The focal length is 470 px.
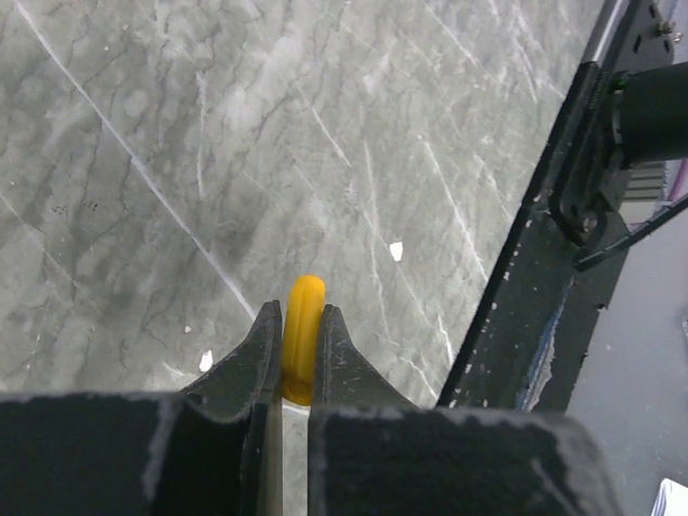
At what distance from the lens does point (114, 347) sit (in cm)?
16.0

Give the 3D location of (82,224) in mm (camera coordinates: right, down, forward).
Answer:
(-88, -11, 152)

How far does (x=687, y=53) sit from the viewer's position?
42.0 centimetres

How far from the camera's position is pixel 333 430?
3.3 cm

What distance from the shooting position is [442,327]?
258 millimetres

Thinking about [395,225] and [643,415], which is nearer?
[395,225]

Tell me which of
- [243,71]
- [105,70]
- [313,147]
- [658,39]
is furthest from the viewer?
[658,39]

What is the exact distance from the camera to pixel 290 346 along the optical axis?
110 mm

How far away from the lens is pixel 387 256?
231mm

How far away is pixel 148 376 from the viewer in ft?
0.549

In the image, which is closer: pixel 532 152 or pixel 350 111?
pixel 350 111

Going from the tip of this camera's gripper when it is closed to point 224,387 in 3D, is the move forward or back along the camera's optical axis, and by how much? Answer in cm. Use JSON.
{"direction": "back", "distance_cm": 6.8}

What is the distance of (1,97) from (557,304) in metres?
0.319

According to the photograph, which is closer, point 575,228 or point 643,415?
point 575,228

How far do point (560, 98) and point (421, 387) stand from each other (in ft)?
0.695

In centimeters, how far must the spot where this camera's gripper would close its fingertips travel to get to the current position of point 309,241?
6.1

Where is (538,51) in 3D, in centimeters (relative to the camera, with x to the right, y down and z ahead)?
(12.1, -13.0, 29.4)

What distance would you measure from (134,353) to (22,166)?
7.2cm

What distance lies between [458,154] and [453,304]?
0.083 meters

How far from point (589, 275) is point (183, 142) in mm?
295

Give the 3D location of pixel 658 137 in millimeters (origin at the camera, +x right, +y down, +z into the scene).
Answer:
(205, -79, 307)

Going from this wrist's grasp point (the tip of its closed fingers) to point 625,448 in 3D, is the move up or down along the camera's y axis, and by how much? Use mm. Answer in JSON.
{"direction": "down", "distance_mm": 143}

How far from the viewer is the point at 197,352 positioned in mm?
177

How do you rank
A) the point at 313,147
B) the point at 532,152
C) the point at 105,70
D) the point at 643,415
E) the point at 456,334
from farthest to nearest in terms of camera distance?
the point at 643,415
the point at 532,152
the point at 456,334
the point at 313,147
the point at 105,70

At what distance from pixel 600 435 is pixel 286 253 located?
0.317 metres

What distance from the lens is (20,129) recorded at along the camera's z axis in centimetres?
14.0

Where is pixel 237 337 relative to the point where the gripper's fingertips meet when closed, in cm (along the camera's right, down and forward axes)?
(-3.2, 1.4, 3.8)
